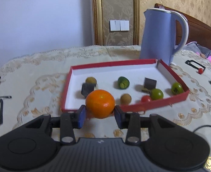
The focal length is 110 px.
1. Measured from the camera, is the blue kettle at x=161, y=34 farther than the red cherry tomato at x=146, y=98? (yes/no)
yes
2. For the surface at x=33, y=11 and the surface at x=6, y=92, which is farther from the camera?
the surface at x=33, y=11
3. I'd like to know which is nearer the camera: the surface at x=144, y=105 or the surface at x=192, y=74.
the surface at x=144, y=105
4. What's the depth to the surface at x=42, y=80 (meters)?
0.346 meters
